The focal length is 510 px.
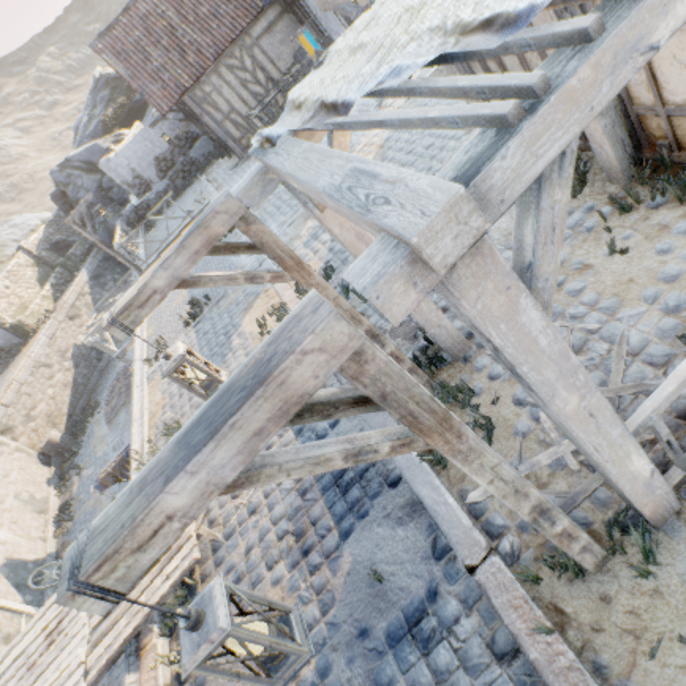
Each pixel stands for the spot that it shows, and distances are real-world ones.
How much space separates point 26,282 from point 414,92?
35987 millimetres

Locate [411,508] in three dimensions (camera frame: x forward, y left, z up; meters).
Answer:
(4.93, -0.70, -1.64)

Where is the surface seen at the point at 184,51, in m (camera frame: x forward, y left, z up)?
(19.41, 5.67, 10.65)

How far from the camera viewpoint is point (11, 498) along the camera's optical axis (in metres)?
20.3

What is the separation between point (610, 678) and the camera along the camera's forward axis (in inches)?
119

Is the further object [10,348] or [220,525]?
[10,348]

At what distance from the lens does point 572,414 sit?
98.1 inches

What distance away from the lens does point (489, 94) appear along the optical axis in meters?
2.04

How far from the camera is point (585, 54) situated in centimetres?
175

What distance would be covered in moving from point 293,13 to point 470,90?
20623mm

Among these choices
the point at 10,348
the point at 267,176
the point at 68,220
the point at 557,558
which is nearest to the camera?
the point at 557,558

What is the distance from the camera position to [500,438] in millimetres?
4665

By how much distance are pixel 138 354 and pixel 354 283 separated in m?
13.5

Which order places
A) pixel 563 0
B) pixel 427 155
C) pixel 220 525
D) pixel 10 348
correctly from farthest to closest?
pixel 10 348 → pixel 427 155 → pixel 220 525 → pixel 563 0

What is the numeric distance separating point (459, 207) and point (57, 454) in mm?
26820

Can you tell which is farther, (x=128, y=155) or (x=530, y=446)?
(x=128, y=155)

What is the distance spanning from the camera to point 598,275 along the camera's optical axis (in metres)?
4.97

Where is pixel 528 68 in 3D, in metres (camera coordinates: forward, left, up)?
(5.94, -2.27, 3.31)

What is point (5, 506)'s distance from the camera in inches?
772

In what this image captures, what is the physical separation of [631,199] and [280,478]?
5063 mm

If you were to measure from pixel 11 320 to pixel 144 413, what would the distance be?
24.2 m

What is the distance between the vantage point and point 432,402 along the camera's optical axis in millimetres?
2263

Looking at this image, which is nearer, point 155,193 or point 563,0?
point 563,0
